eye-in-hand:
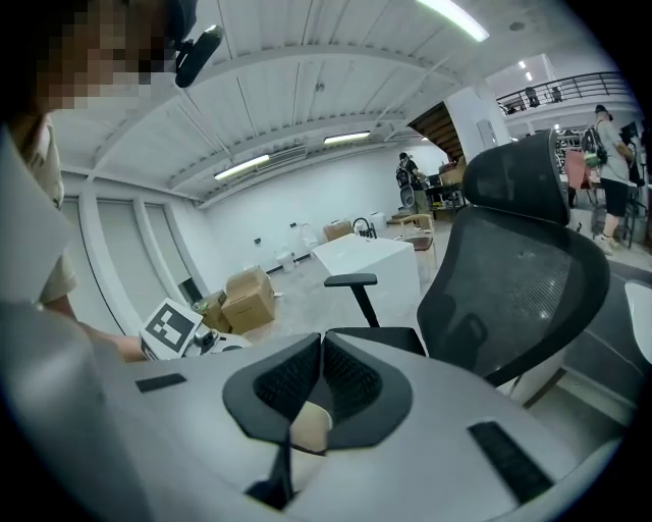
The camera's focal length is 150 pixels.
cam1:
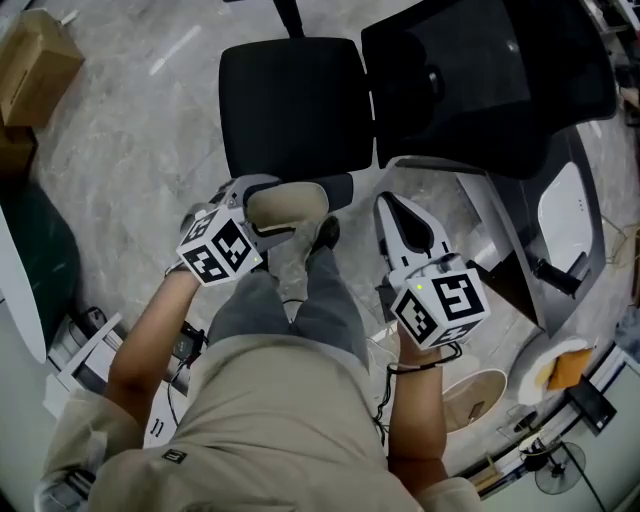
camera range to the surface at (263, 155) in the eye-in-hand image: 266 cm.
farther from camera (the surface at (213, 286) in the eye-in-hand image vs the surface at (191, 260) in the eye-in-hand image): The surface at (213, 286) in the eye-in-hand image.
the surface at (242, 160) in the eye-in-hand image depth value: 290 cm.
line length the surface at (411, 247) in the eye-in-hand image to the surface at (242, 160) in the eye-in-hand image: 376 cm.
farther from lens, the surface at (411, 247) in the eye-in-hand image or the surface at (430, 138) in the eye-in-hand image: The surface at (430, 138) in the eye-in-hand image.
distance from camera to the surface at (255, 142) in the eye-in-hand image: 237 cm.
